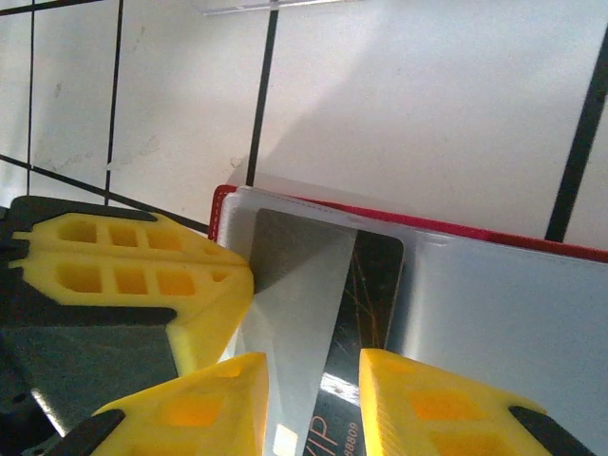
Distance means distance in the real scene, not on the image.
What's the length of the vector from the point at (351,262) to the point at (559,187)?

5.6 cm

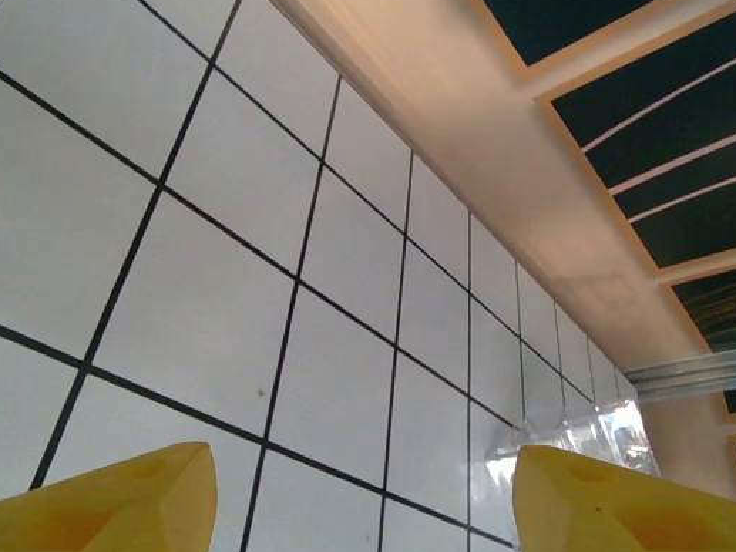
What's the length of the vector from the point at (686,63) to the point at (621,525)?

49.9 cm

